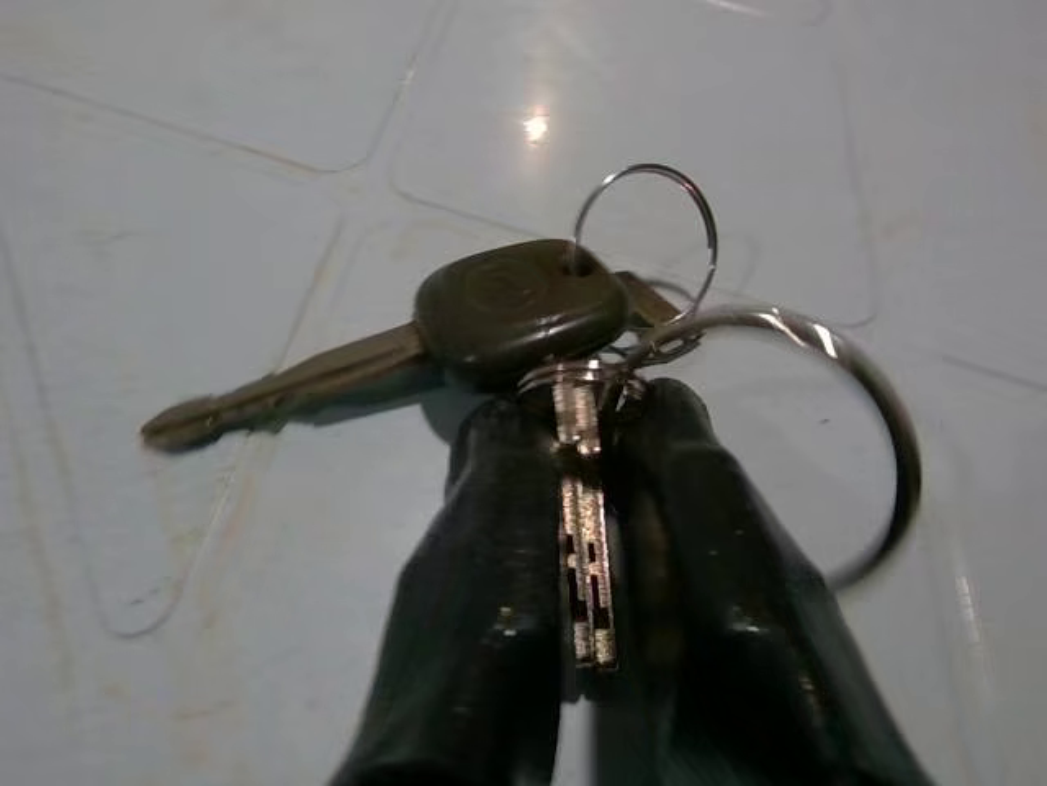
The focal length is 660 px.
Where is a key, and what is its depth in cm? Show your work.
Position in the image: (499, 311)
Edges: (176, 450), (607, 272)
Span in pixels = √((607 − 176)² + (450 − 272)²) = 466 px
Actual span ≈ 7.7 cm
Depth = focal length × actual span / span in pixels = 660 × 7.7 / 466 = 10.9 cm
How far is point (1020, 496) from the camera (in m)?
0.110
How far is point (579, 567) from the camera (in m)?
0.089
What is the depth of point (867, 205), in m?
0.151
